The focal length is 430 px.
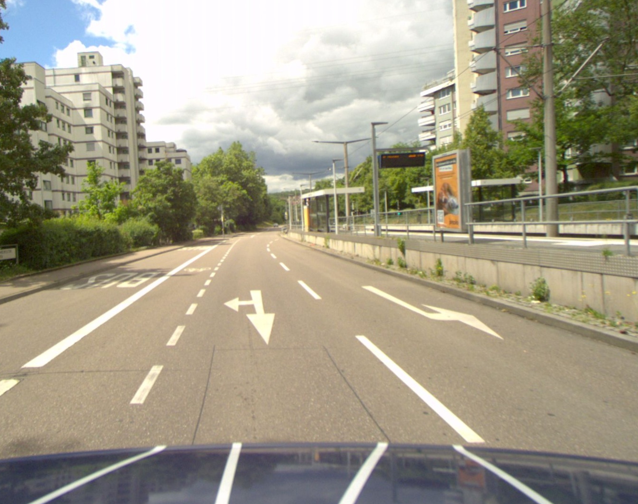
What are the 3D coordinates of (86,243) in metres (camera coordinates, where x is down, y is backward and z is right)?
(-0.39, -18.84, -11.17)

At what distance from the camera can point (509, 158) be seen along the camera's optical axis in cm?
4498

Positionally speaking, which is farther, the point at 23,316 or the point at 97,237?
the point at 97,237

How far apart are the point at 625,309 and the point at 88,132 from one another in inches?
2920

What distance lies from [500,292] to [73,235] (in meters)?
16.6

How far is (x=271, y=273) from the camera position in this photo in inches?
585

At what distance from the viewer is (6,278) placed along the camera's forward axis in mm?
12737

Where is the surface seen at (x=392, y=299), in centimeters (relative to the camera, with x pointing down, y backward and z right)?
(100, -989, 145)

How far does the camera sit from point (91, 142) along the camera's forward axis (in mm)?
64175

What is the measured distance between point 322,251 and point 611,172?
41.6 meters

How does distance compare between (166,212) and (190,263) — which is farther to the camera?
(166,212)

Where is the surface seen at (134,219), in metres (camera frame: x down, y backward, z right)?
(-2.74, -34.12, -15.86)

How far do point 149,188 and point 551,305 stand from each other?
3354 cm

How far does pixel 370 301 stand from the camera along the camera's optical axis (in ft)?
31.2

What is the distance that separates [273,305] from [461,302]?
3.69 meters

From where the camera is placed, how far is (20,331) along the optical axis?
6706 millimetres

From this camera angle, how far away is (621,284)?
6.36m

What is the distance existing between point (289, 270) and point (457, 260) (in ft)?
22.2

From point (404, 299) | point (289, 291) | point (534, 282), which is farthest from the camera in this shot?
point (289, 291)

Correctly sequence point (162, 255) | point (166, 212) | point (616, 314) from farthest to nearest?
point (166, 212) > point (162, 255) > point (616, 314)

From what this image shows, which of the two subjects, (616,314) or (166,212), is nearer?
(616,314)

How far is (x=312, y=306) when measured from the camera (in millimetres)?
8974

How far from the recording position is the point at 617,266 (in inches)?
262
